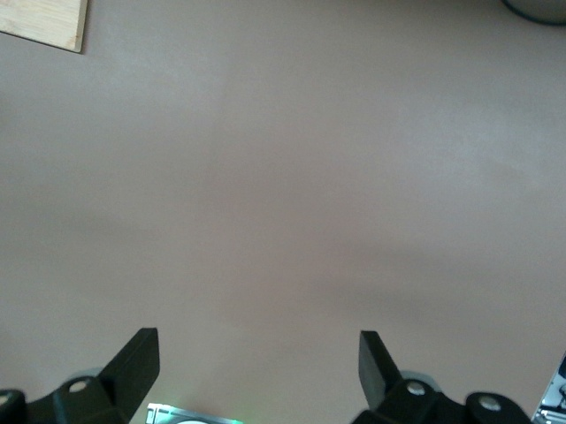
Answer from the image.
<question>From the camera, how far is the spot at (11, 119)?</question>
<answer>Approx. 22.4in.</answer>
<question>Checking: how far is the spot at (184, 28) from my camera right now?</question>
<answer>Approx. 21.4in.</answer>
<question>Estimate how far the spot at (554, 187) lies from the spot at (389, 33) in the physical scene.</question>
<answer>Approx. 15.6in.</answer>
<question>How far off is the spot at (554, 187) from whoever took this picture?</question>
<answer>Approx. 23.6in.</answer>
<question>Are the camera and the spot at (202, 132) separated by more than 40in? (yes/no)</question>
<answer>No.</answer>
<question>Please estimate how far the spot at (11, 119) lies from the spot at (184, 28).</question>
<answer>Approx. 12.9in.</answer>
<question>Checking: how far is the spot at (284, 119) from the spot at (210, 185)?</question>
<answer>Approx. 6.7in.</answer>
